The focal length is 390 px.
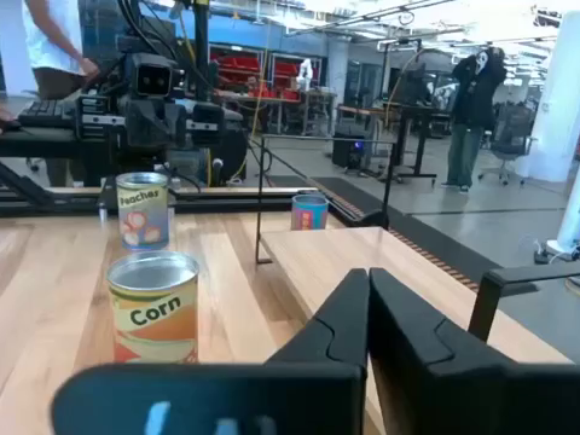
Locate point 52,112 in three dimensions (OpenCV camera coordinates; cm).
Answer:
(-62.7, -27.8, 110.3)

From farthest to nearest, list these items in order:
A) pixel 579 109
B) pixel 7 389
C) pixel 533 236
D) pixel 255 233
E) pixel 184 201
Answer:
1. pixel 579 109
2. pixel 533 236
3. pixel 184 201
4. pixel 255 233
5. pixel 7 389

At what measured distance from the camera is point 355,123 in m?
4.928

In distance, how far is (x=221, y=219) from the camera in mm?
721

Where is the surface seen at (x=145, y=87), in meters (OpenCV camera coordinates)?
(-0.190, -0.172, 0.539)

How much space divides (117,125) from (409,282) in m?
0.413

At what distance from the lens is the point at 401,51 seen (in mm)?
4928

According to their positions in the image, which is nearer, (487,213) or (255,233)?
(255,233)

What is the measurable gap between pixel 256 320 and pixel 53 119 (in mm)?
923

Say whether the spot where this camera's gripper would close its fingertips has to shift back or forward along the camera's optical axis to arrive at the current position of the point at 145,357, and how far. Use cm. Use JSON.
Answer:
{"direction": "forward", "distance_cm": 18.1}

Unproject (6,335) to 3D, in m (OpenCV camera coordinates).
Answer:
(-0.258, 0.108, 0.383)

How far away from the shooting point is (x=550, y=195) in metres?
4.358

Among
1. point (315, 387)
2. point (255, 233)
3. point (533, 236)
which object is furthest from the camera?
point (533, 236)

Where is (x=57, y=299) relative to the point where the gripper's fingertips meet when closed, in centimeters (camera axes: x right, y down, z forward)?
(-27.1, 6.9, 33.9)

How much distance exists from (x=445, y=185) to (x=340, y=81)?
1.875 m

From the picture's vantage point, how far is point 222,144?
0.603m

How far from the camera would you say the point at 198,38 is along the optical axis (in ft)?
4.763

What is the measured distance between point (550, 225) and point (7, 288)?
12.964 feet

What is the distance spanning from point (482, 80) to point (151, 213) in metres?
4.230

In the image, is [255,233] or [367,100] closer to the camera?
[255,233]

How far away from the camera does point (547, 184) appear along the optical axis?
4.815 m

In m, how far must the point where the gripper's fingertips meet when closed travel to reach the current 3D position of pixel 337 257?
0.382

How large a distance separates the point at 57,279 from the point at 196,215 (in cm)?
27.3

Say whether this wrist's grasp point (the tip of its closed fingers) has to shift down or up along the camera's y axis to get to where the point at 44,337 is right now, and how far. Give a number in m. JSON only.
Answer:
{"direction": "down", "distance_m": 0.092}

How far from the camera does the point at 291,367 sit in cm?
3.6

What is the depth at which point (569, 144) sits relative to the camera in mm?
4466
